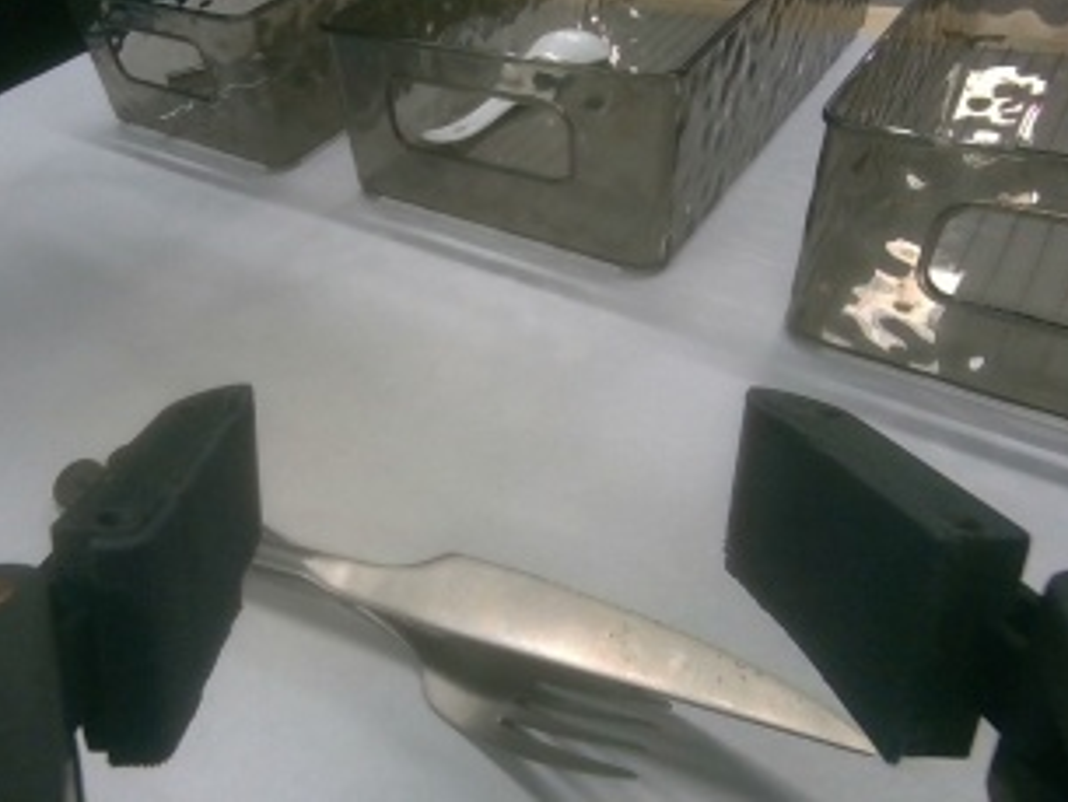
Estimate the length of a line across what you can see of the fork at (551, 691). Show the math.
True span ≈ 4.2 cm
Edges: (528, 759), (583, 597)
Span in pixels = √((583 − 528)² + (759 − 597)²) = 171 px
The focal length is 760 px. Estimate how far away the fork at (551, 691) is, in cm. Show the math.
Depth = focal length × true span ÷ span in pixels = 760 × 4.2 ÷ 171 = 18.7 cm
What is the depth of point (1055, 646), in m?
0.062
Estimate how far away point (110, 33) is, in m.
0.399
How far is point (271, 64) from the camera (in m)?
0.350
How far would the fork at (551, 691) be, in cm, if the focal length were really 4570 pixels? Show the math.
Depth = focal length × true span ÷ span in pixels = 4570 × 4.2 ÷ 171 = 112.2 cm
